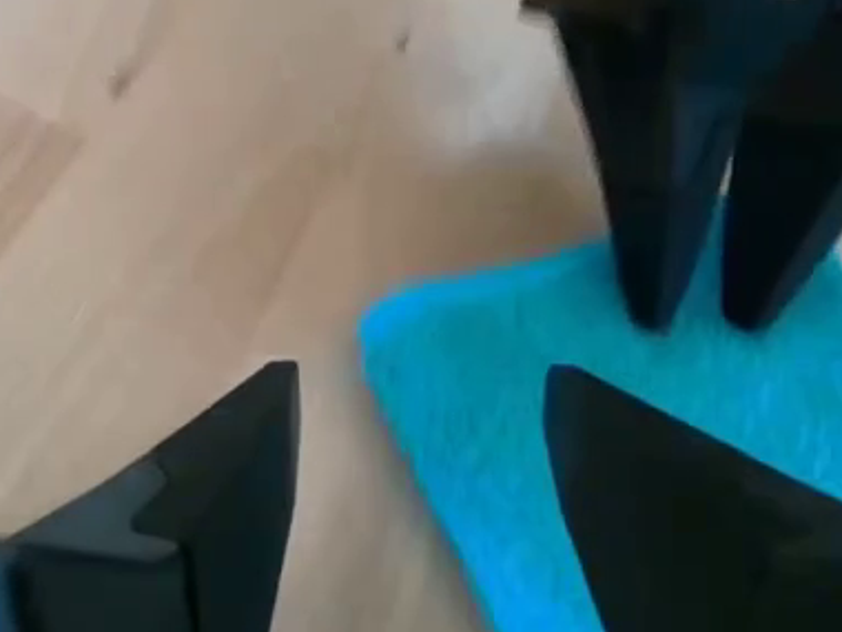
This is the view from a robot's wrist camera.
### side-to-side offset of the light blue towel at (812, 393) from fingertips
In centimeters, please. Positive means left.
-10

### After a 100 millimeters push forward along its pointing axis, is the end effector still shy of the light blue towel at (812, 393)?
no

